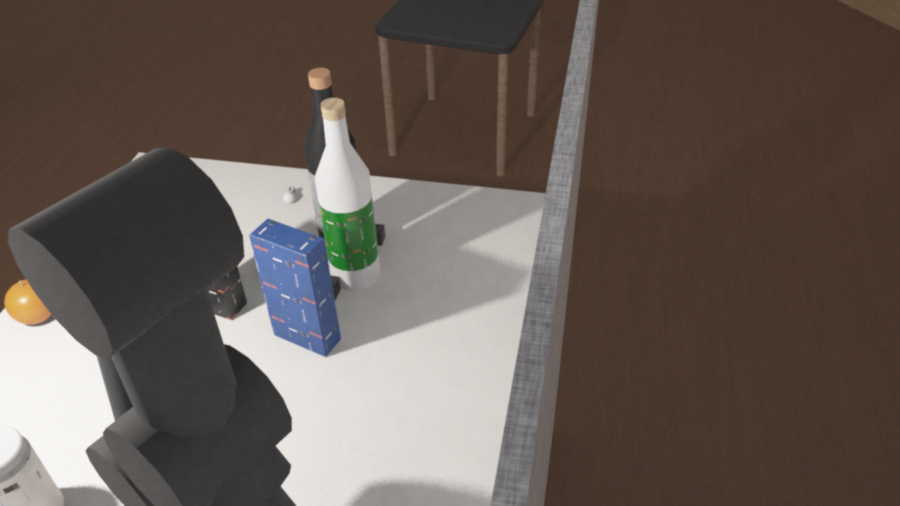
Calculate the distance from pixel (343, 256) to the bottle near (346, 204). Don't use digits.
four inches
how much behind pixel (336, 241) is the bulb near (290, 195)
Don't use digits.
eight inches
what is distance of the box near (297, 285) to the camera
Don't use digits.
forty inches
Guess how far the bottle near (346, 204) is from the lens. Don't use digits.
forty-three inches
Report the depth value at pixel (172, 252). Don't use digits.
twenty inches
